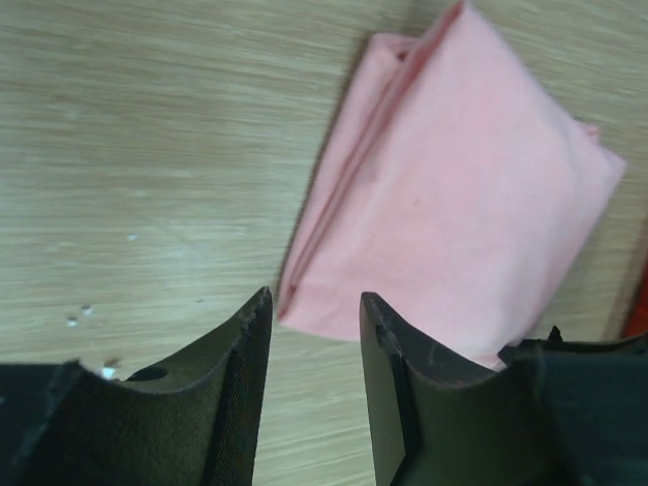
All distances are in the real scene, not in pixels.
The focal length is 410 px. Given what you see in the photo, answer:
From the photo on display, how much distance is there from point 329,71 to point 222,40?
6.5 centimetres

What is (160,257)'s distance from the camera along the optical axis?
249mm

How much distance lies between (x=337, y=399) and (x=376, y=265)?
0.436ft

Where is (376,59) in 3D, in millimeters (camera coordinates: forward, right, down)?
(246, 32, -111)

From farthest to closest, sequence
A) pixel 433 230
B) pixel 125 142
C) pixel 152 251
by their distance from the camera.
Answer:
pixel 433 230, pixel 152 251, pixel 125 142

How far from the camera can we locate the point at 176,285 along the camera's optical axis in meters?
0.258

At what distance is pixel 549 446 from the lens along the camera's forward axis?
0.033 meters

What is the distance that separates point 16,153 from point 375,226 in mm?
206

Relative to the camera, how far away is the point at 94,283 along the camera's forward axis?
0.783 feet

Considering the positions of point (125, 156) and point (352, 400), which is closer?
point (125, 156)

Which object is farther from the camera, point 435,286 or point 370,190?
point 435,286

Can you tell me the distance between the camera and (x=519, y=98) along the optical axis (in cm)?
27.3

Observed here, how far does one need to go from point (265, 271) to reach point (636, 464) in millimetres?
257

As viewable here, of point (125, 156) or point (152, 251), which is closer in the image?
point (125, 156)

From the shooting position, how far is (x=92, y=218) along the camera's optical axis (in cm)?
22.7

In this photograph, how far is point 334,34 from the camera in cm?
24.5

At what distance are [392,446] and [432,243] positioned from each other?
22.9 cm

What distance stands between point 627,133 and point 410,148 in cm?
25.5

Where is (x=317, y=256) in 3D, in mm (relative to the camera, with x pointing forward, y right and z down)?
(273, -4, 9)

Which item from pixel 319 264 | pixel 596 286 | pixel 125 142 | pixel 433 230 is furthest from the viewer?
pixel 596 286

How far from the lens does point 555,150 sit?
0.305m

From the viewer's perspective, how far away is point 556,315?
1.380 feet

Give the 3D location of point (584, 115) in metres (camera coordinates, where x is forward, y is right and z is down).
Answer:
(0.344, 0.224, -0.110)
